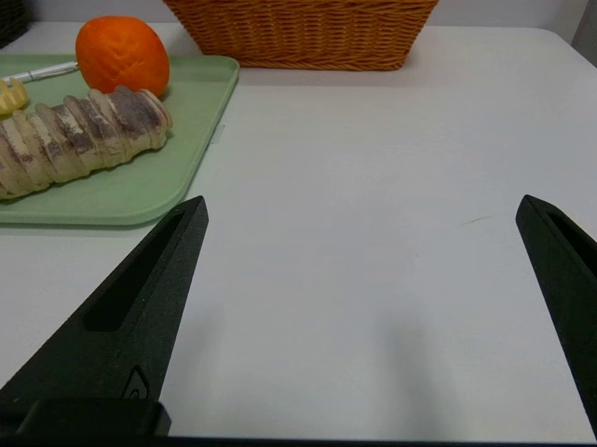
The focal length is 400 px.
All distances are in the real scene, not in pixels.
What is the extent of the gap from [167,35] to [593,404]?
57.7 cm

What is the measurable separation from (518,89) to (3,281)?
45.3cm

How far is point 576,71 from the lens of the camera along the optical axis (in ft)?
1.389

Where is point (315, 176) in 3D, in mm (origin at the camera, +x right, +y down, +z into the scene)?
(13, -35, 299)

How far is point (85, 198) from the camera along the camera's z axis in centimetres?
28.9

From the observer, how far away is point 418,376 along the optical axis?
0.603 feet

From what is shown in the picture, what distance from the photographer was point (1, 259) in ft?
0.824

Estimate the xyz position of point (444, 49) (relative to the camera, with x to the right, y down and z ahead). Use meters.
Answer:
(0.176, -0.209, 0.474)

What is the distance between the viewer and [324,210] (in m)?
0.271

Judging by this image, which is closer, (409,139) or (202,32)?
(409,139)

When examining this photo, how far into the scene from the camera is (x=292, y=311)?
0.701ft

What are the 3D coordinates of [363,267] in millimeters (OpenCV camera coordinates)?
(38, 26, 233)

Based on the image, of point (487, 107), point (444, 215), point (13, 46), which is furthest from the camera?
point (13, 46)

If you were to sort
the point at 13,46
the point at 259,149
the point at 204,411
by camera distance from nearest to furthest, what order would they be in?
the point at 204,411 < the point at 259,149 < the point at 13,46

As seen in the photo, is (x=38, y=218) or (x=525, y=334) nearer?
(x=525, y=334)

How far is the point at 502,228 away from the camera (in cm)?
25.0

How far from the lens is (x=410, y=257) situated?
236 mm

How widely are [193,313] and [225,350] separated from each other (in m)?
0.030

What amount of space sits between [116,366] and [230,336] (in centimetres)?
14.0

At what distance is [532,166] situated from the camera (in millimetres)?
297

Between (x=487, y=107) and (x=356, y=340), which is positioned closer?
(x=356, y=340)

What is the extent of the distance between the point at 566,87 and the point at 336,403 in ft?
1.329

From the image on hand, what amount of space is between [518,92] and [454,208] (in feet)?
0.683
